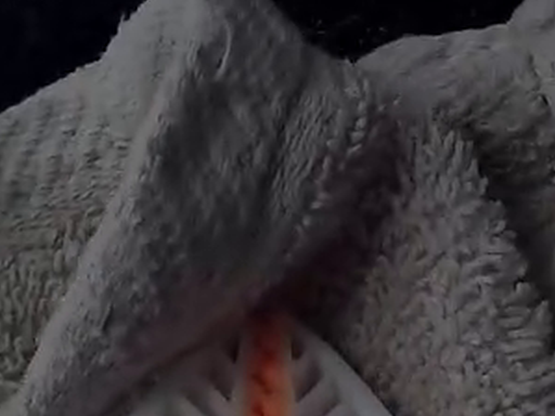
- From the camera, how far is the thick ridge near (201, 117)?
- 107 millimeters
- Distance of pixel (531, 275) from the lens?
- 114 millimeters
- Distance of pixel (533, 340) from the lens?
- 111 millimeters
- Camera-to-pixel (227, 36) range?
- 107 millimeters
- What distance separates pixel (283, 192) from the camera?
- 111 millimeters
